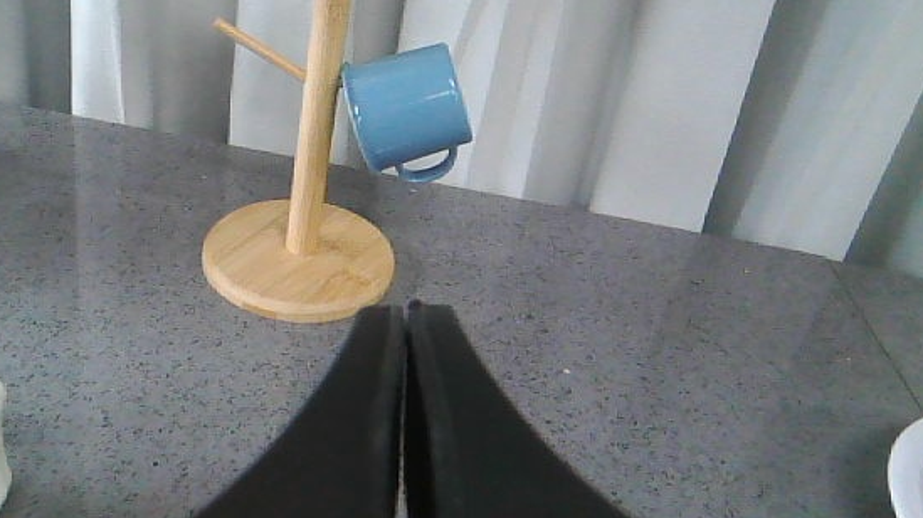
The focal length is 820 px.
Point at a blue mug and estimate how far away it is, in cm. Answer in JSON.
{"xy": [402, 96], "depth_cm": 49.0}
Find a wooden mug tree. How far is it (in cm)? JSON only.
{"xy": [298, 259], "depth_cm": 55.4}
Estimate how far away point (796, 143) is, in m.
0.66
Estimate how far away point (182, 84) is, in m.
0.72
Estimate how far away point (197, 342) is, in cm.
48.5
